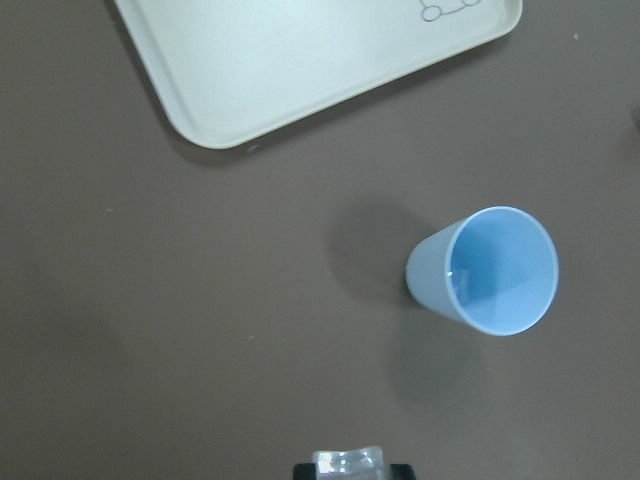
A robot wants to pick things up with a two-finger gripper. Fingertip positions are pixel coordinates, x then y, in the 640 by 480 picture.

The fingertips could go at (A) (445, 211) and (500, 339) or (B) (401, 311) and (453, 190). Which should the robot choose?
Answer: A

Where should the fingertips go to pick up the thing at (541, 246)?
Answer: [[468, 204], [481, 341]]

